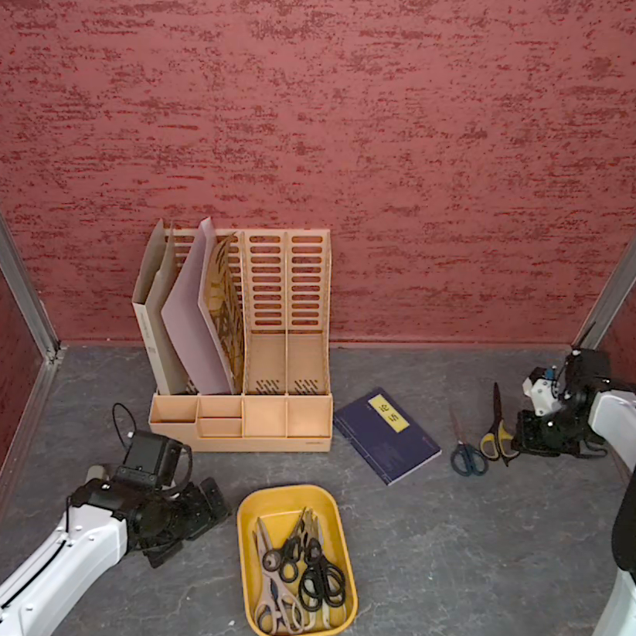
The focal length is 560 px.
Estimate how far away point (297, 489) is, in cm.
93.7
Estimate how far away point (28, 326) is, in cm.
119.0
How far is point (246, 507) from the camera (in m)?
0.925
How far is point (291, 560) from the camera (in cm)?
89.5
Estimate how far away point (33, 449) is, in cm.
106.9
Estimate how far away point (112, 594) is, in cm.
88.9
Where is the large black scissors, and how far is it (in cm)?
(321, 583), 85.7 cm
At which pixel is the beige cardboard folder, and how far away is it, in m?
(159, 345), 0.929 m
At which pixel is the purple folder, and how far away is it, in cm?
(185, 316), 95.7 cm
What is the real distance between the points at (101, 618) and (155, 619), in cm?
8.3
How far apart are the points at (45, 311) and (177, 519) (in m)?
0.694
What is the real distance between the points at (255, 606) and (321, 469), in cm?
28.3
